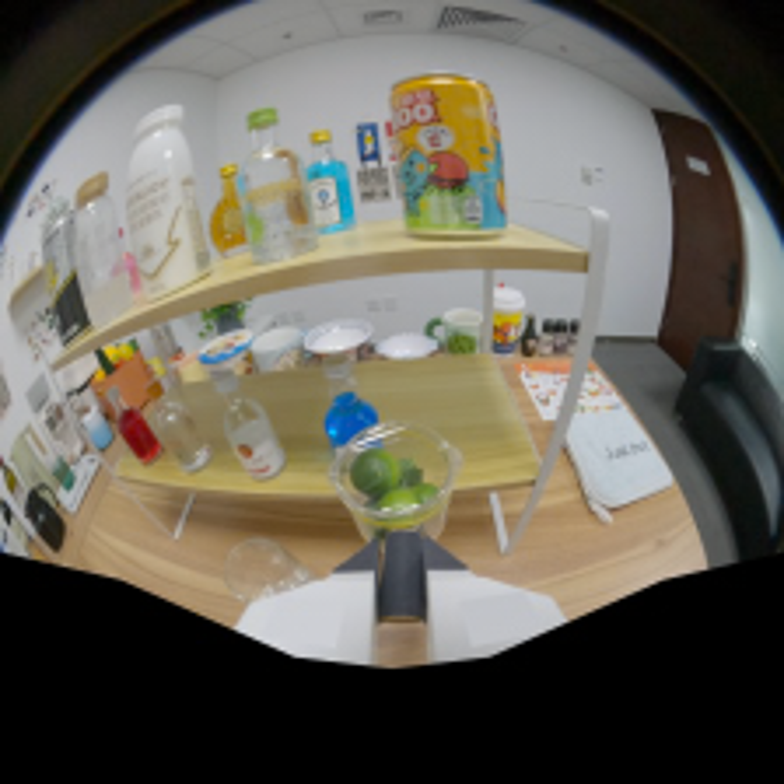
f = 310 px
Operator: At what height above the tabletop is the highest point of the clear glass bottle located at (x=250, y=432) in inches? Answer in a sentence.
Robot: Its top is 10.1 inches up.
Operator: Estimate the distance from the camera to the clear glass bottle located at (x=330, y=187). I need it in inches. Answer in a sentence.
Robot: The depth is 7.7 inches.
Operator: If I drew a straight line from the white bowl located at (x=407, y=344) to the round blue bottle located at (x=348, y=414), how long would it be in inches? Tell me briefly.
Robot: 19.0 inches
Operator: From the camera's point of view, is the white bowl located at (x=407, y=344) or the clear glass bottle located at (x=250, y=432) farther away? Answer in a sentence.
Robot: The farther one is the white bowl.
